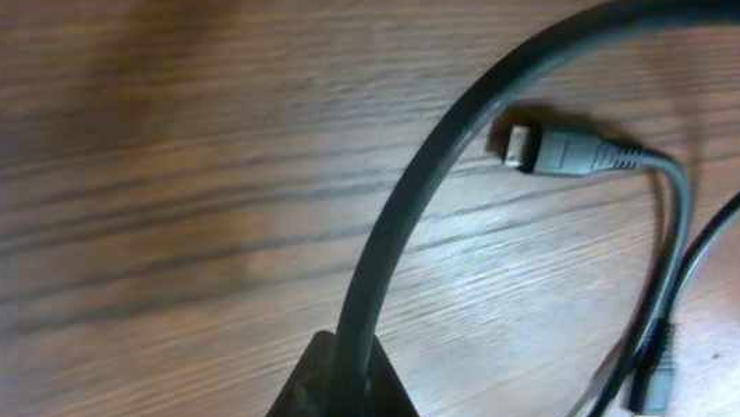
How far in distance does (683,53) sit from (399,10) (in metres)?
0.109

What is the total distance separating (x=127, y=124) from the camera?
0.083 metres

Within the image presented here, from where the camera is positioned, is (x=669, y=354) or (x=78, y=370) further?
(x=669, y=354)

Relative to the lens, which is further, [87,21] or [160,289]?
[160,289]

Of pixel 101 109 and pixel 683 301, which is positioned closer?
pixel 101 109

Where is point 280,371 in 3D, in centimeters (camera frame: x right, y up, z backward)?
(-2.4, -4.4, -12.2)

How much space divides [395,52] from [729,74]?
140 mm

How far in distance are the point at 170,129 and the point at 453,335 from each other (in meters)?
0.108

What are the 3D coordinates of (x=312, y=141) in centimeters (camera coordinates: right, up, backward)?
(-1.3, 1.5, -10.1)

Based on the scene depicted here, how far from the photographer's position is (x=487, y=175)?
0.129 m

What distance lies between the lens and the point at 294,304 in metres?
0.116

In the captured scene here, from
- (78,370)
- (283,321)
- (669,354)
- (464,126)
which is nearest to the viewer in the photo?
(464,126)

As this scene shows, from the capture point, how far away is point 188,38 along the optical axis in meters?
0.082

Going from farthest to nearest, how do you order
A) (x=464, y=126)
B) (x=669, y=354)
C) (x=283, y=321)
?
(x=669, y=354)
(x=283, y=321)
(x=464, y=126)

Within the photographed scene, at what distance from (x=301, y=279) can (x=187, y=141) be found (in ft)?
0.146

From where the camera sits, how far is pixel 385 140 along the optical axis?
110 mm

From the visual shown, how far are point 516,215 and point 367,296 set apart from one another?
82mm

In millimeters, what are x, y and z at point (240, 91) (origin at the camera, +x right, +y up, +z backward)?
(-26, 24, -90)

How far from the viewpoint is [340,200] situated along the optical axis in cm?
11.1

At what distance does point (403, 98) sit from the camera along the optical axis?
10.8 cm

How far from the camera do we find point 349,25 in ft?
0.312

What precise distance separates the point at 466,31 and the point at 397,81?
0.070 ft

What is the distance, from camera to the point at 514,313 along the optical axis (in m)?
0.160
